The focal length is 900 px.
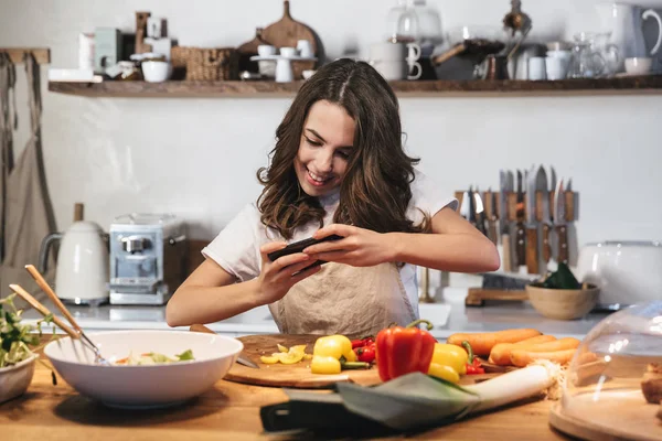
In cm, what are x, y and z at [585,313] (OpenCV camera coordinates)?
(94, 35, 333)

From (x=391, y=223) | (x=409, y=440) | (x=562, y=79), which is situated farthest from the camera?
(x=562, y=79)

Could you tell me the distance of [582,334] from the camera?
3078mm

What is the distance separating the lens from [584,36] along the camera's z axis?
11.7 feet

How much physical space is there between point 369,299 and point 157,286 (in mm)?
1432

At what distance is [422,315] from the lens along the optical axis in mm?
3562

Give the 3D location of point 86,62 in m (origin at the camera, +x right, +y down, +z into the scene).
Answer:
(-1.03, -0.67, 3.78)

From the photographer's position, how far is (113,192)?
3953mm

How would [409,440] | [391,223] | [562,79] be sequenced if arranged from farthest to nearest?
[562,79] → [391,223] → [409,440]

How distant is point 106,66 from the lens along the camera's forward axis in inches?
149

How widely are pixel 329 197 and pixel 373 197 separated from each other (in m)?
0.23

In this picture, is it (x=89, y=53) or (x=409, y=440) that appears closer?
(x=409, y=440)

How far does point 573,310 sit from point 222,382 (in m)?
1.97

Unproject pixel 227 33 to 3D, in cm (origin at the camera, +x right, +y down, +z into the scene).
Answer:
(-44, -80, 385)

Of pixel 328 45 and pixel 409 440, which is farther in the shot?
pixel 328 45

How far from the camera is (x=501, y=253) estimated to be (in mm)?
3744

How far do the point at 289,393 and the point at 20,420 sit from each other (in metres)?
0.43

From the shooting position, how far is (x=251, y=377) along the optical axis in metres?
1.63

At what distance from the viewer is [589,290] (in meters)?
3.28

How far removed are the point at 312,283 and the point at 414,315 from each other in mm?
289

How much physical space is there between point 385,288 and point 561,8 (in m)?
1.85

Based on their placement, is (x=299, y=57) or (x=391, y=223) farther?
(x=299, y=57)

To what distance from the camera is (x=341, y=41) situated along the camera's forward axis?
3.79 metres
